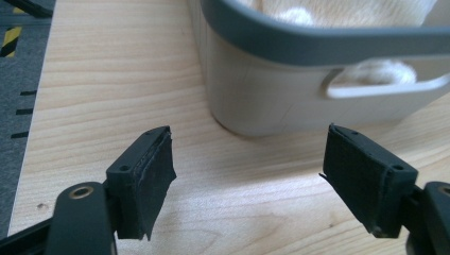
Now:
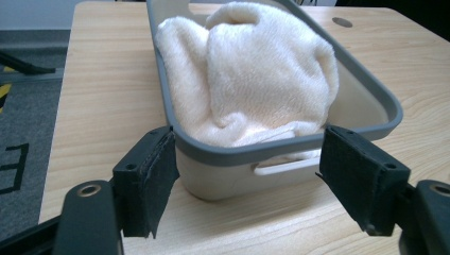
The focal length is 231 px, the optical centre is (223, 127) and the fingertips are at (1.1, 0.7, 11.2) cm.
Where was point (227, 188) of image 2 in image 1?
[276, 118]
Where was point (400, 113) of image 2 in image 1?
out of view
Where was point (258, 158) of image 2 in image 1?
[345, 59]
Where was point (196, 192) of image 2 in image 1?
[230, 125]
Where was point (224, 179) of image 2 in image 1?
[279, 98]
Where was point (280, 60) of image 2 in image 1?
out of view
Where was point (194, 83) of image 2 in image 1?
out of view
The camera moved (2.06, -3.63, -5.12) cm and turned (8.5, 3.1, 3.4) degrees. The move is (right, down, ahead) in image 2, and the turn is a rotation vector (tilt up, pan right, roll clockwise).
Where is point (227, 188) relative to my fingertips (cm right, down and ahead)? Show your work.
Match in image 1: (276, 118)
Lens distortion: small
Without the rotation = (276, 118) rotated by (-8.5, -3.1, -3.4) degrees = (264, 150)
Shift in y = 150 - 188 = -38 px
Pixels from centre = 150 - 127 = 23 px
Depth = (focal length × move down - pixels from centre × move ahead) / shift = (231 × (-3.63) - 23 × (-5.12)) / (-38) = (-838.53 - (-117.76)) / (-38) = -720.77 / (-38) = 19.0 cm
Right of the camera = (x - centre x) × depth / focal length = (227 - 223) × 19.0 / 231 = 0.3 cm
Down from the camera = (y - centre y) × depth / focal length = (188 - 127) × 19.0 / 231 = 5.0 cm
Offset = (right, down, depth) - fingertips = (0.3, 5.0, 19.0) - (1.1, 0.7, 11.2) = (-0.8, 4.3, 7.8) cm
Between the fingers? no
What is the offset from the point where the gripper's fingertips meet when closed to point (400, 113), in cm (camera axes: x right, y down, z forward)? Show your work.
Match in image 1: out of view, so can't triangulate
Depth ≈ 18.7 cm
Right of the camera ≈ 14.5 cm
Down from the camera ≈ -1.1 cm
Offset = (right, down, depth) - fingertips = (14.5, -1.1, 18.7) - (1.1, 0.7, 11.2) = (13.4, -1.8, 7.5) cm
Between the fingers? no
